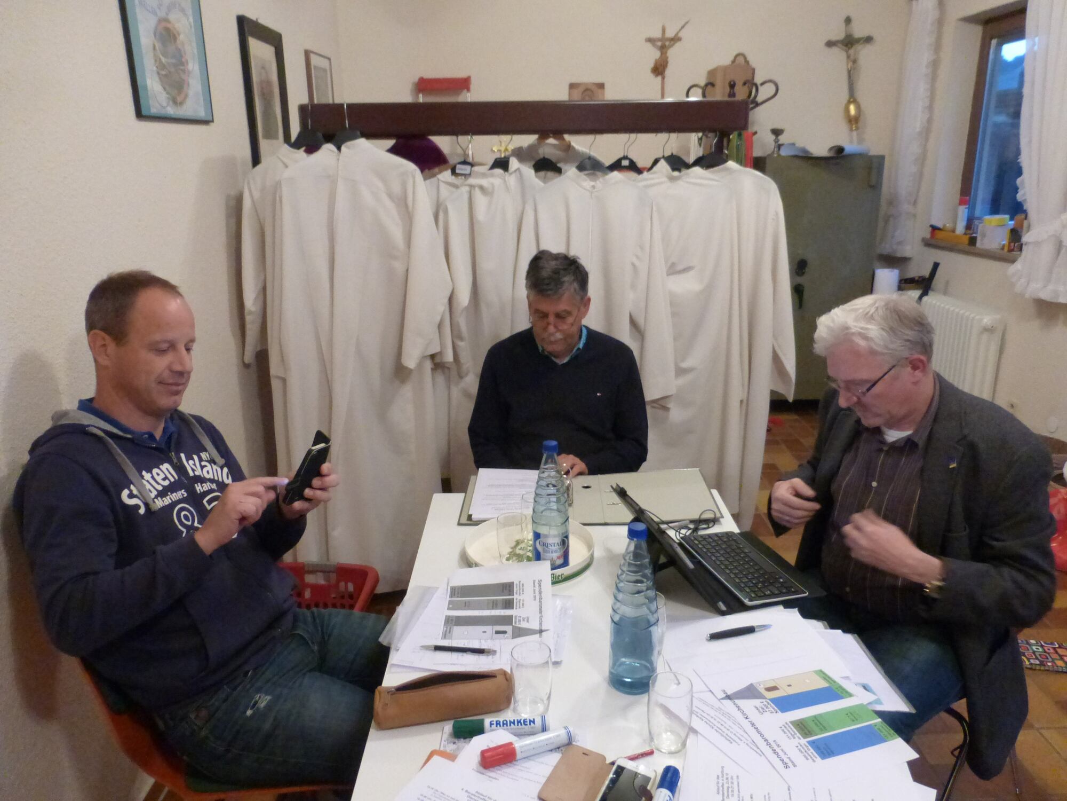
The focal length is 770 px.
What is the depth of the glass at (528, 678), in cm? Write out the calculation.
Edge pixels: (531, 640), (533, 716)
Actual size parallel to the image plane ≈ 12.4 cm
Apparent size = √((533 − 531)² + (716 − 640)²) = 76 px
Distance = focal length × actual size ÷ apparent size = 770 × 12.4 ÷ 76 = 125.6 cm
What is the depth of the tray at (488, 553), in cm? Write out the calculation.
Edge pixels: (464, 551), (593, 552)
Actual size parallel to the image plane ≈ 29.1 cm
Apparent size = √((593 − 464)² + (552 − 551)²) = 129 px
Distance = focal length × actual size ÷ apparent size = 770 × 29.1 ÷ 129 = 173.7 cm
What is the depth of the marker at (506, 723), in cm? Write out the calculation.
Edge pixels: (452, 729), (547, 723)
Actual size parallel to the image plane ≈ 14.8 cm
Apparent size = √((547 − 452)² + (729 − 723)²) = 95 px
Distance = focal length × actual size ÷ apparent size = 770 × 14.8 ÷ 95 = 120.0 cm
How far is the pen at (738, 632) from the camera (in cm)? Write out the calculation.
Edge pixels: (707, 637), (771, 626)
Actual size parallel to the image plane ≈ 12.0 cm
Apparent size = √((771 − 707)² + (637 − 626)²) = 65 px
Distance = focal length × actual size ÷ apparent size = 770 × 12.0 ÷ 65 = 142.2 cm
